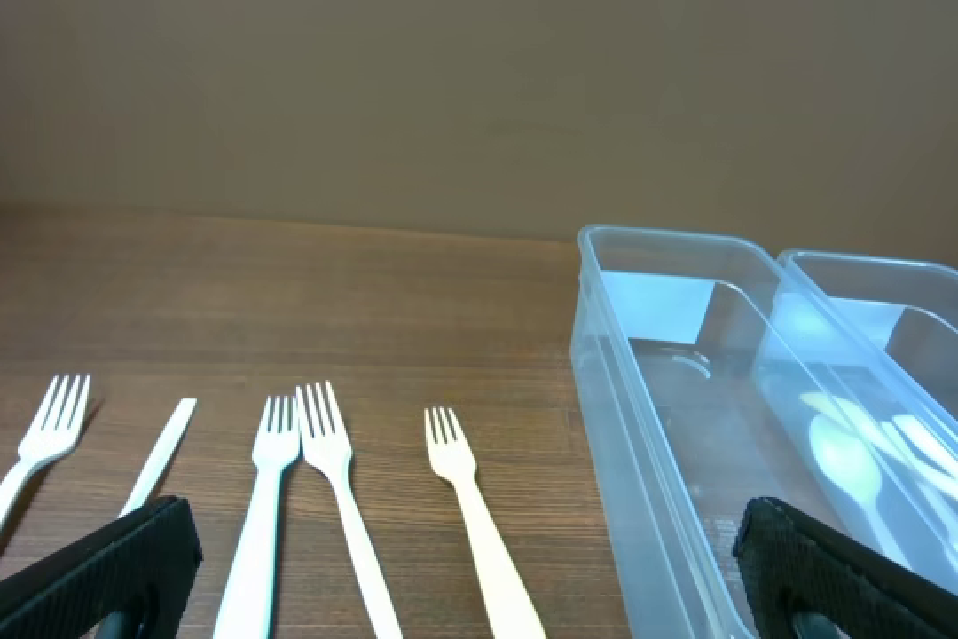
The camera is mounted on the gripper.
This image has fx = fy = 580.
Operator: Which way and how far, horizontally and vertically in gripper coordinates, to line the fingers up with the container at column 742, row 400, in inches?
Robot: 7.6 to the right, 6.3 down
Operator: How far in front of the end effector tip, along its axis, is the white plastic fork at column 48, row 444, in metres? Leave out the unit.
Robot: 0.187
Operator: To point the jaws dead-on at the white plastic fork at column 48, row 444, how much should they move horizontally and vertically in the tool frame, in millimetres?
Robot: 239 to the left, 132 down
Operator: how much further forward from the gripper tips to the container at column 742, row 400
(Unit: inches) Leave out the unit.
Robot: 10.8
